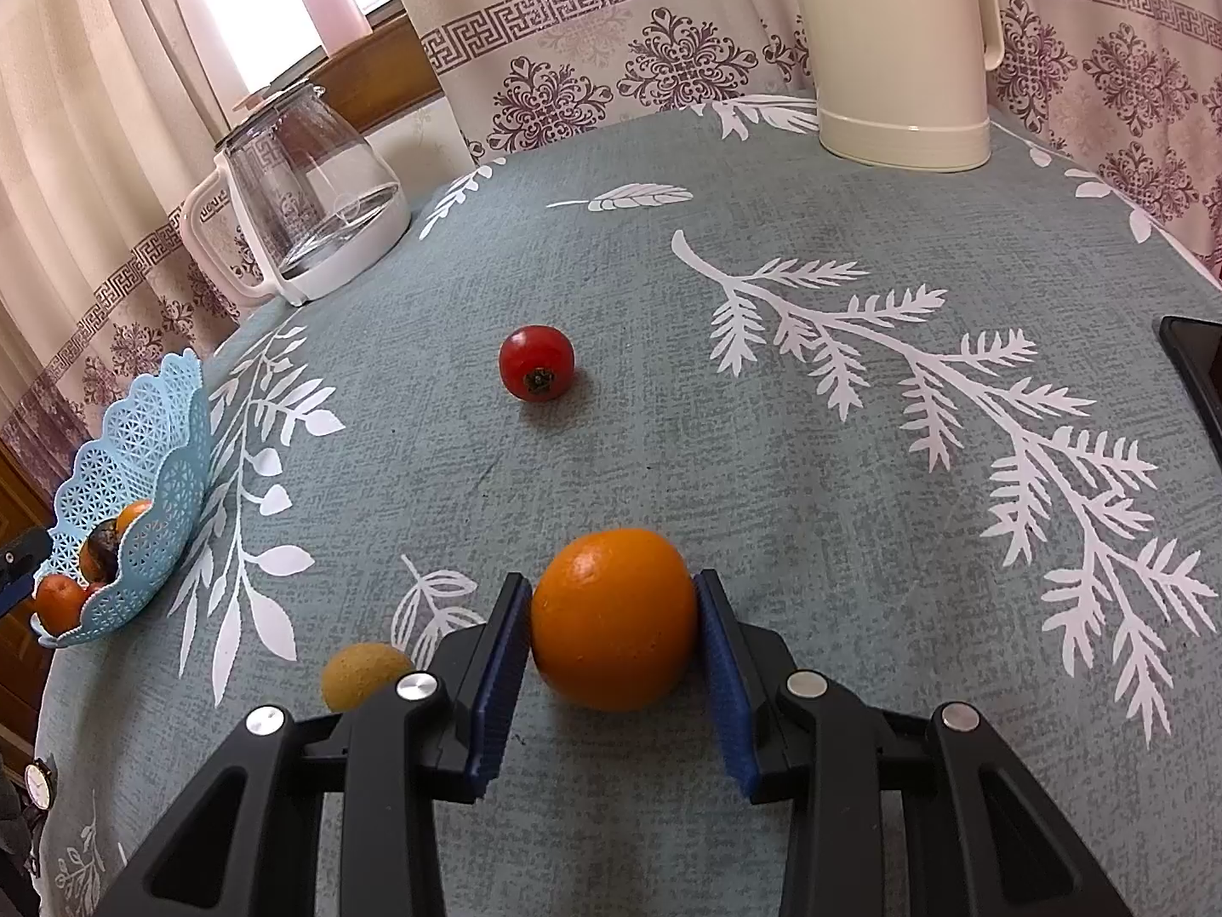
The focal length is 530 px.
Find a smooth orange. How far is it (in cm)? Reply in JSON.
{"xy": [613, 611], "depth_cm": 10.0}
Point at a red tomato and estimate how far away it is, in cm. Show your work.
Position in the image: (537, 353)
Endpoints: (536, 325), (536, 401)
Apparent size = 401 − 325 = 76 px
Real size ≈ 2.8 cm
Depth = focal length × real size ÷ apparent size = 530 × 2.8 ÷ 76 = 19.5 cm
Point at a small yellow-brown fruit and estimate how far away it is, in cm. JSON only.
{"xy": [371, 665], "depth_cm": 12.1}
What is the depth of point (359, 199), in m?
0.419
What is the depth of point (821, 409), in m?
0.152
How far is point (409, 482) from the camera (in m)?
0.193
